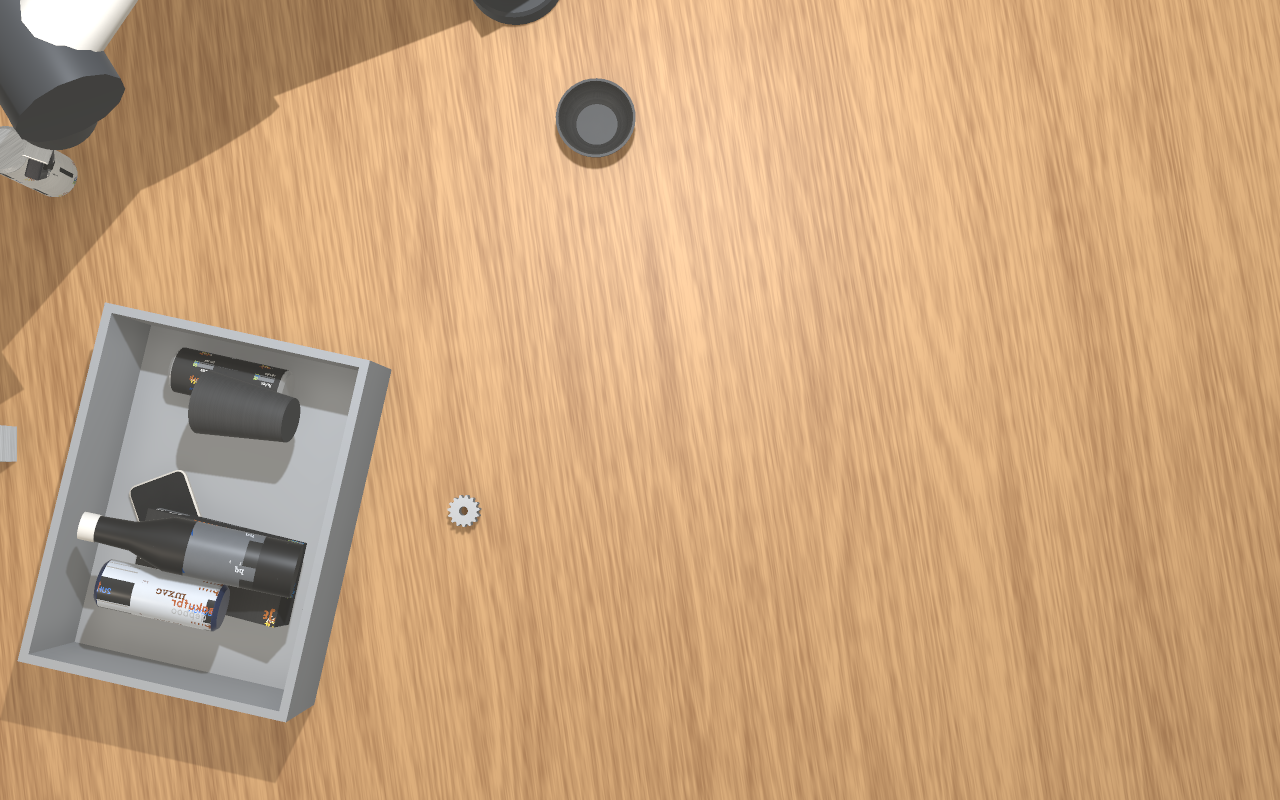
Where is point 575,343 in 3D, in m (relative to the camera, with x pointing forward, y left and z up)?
(1.623, 0.076, 0.066)

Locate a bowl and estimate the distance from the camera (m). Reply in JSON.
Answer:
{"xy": [595, 117], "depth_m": 1.635}

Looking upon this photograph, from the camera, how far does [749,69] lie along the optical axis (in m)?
1.639

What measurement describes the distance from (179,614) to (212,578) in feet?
0.183

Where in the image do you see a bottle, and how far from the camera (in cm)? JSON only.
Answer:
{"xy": [202, 551], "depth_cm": 147.1}

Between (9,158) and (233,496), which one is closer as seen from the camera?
(9,158)

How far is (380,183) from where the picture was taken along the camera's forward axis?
64.55 inches

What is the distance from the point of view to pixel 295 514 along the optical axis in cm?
161.4

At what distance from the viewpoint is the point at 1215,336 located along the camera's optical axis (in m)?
1.610

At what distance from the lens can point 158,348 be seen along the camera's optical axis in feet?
5.346

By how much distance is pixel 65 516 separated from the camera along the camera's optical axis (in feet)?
4.957

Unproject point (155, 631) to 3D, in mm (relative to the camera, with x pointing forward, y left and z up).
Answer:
(1609, 565, -270)

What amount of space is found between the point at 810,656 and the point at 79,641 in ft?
2.794

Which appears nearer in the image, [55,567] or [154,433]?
[55,567]

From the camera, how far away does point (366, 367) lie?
4.939 feet

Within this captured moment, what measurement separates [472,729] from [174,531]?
1.336ft

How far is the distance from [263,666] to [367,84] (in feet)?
2.287

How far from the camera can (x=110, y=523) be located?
4.841 feet
